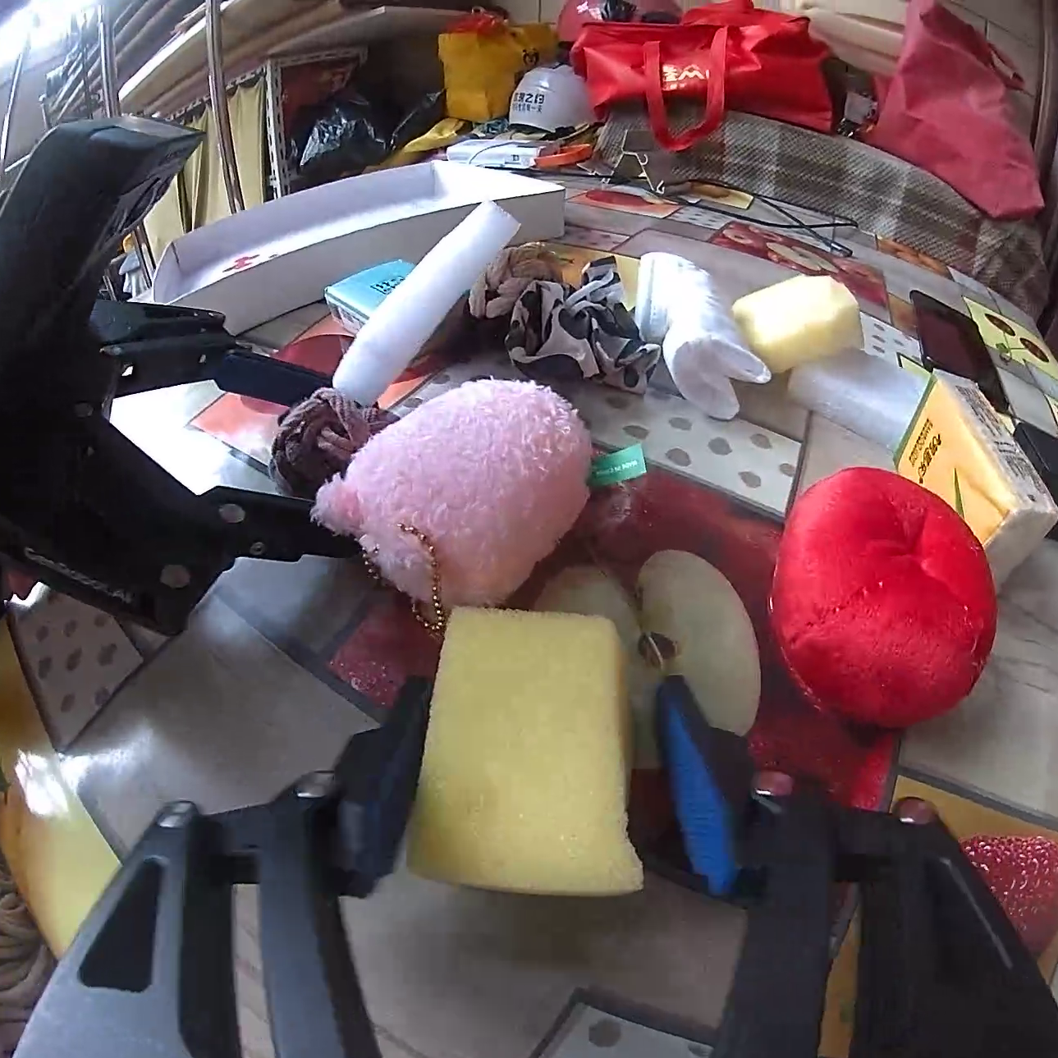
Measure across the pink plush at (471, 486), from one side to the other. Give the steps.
True span ≈ 5.3 cm
Opposite edges: (398, 422), (547, 554)
Span in pixels = √((547 − 398)² + (554 − 422)²) = 199 px
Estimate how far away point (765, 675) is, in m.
0.126
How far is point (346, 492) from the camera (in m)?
0.124
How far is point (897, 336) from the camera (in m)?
0.268
